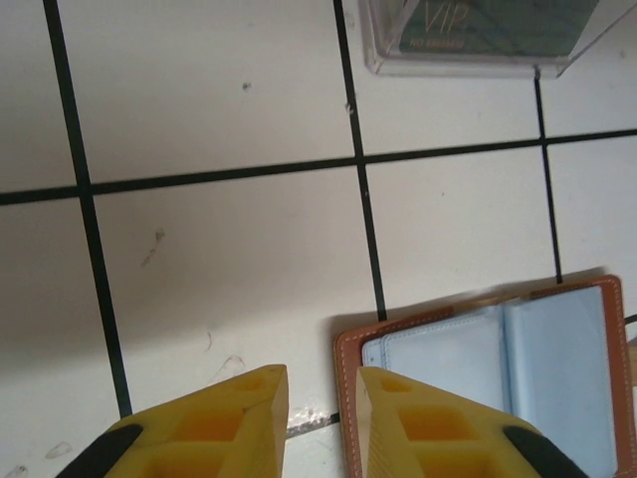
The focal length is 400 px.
How distant is the surface at (x=602, y=216) from the dark green credit card located at (x=489, y=28)?
12.0 cm.

is the dark green credit card located at (x=489, y=28) further away than 20 cm from cam
Return a boolean.
False

What's the length of the vector from the surface at (x=200, y=155) to the surface at (x=611, y=417)?
23.0 cm.

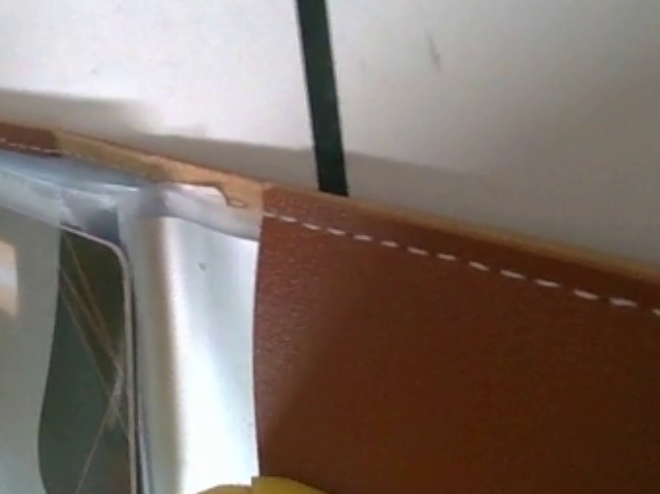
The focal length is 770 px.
How distant is the surface at (x=645, y=343) from the brown leather cover located at (x=548, y=426)?
1.2 cm.

is the surface at (x=6, y=251) further away than 6 cm from cam
Return a boolean.
True

What's the length of the vector from the cards located at (x=92, y=366) to the surface at (x=67, y=386)?
0.8 cm.

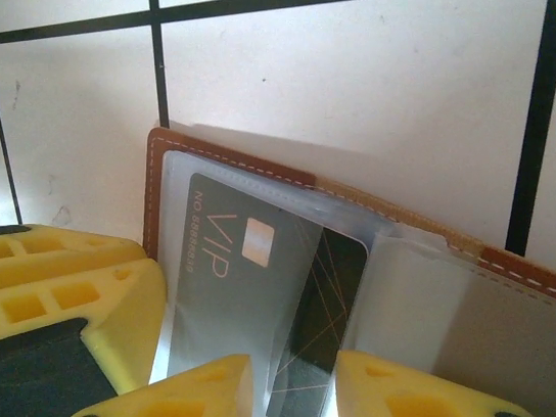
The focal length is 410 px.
How distant is the dark card located at (x=328, y=283) from the surface at (x=388, y=16)?
5.9 cm.

is the dark card located at (x=328, y=283) further away than 20 cm from cam
Return a boolean.
False

What's the length of the vector from the surface at (x=394, y=106) to the surface at (x=516, y=177)?
2.9 cm.

